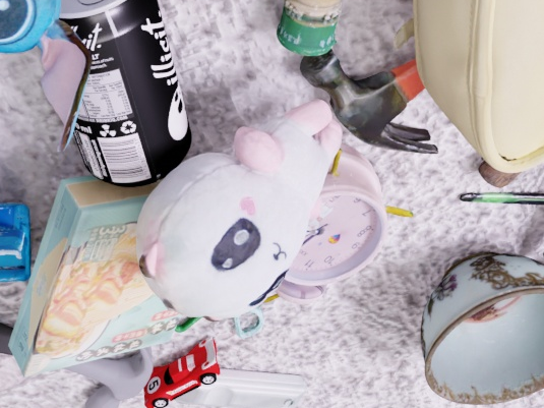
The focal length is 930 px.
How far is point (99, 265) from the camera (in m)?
0.73
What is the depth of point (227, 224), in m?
0.61
